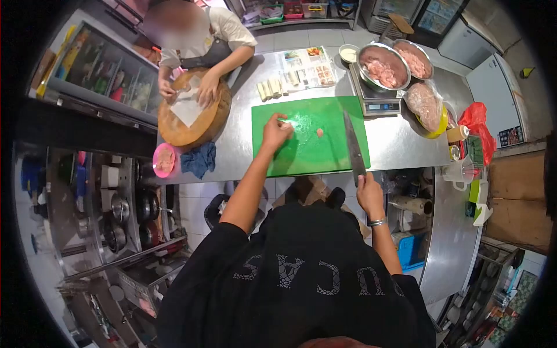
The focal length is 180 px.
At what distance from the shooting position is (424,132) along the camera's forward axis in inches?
22.34

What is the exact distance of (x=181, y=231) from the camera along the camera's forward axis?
60.89 inches

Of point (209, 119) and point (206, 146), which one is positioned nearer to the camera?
point (209, 119)

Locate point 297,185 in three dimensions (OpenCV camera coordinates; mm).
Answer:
(105, 84, 1419)

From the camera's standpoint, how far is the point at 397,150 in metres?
0.587

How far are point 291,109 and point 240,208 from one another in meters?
0.434

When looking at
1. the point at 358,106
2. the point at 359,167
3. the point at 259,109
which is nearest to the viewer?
the point at 359,167

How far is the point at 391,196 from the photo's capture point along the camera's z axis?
3.954ft

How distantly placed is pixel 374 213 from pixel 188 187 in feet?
5.505

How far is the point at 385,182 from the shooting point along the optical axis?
1263mm

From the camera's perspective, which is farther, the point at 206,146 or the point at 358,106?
the point at 206,146

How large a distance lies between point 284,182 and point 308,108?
34.48 inches

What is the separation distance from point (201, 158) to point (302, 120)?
438 mm

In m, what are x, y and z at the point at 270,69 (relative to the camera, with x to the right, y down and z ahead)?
(-0.063, -0.458, 0.679)

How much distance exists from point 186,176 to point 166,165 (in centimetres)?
12.9

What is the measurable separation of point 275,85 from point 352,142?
0.393 metres

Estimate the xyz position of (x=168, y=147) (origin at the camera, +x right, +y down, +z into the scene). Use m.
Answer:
(-0.563, -0.132, 0.723)

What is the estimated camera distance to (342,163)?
618 mm

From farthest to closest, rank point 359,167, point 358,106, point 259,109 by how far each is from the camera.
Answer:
point 259,109
point 358,106
point 359,167

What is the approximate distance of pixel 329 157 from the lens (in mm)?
630

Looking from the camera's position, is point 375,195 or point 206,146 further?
point 206,146

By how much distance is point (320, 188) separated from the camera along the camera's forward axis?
4.687ft

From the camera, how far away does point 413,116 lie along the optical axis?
0.567 metres
